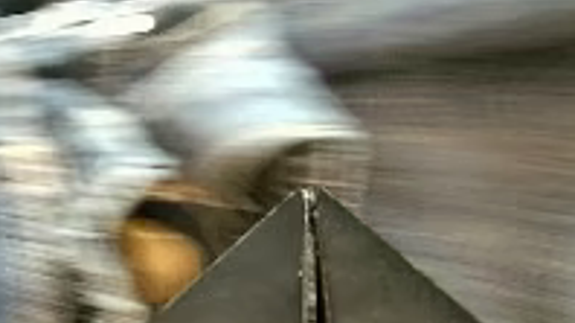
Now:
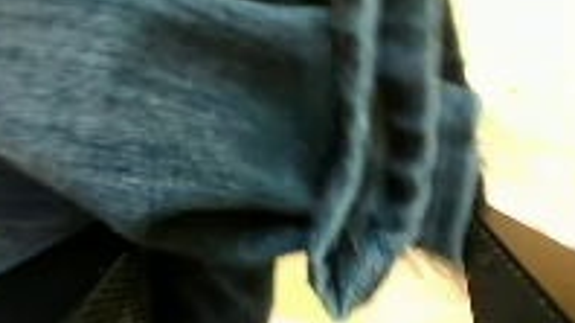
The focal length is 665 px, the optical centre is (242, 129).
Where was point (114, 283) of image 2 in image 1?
on the gripper
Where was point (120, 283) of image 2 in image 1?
on the gripper
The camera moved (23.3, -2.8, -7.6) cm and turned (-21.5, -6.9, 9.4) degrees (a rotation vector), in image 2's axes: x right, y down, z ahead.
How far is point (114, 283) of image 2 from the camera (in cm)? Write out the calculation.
In image 1: it moves with the camera, so can't triangulate
Depth by eye ≈ 13.0 cm
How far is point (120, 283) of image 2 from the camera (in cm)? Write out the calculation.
In image 1: it moves with the camera, so can't triangulate
Depth by eye ≈ 13.3 cm
